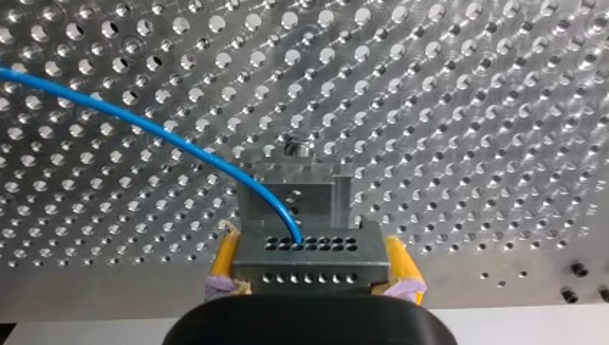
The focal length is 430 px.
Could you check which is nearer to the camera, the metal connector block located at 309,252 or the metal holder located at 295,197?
the metal connector block

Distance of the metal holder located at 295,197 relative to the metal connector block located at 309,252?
37 mm

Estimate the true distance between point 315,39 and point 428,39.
64 mm

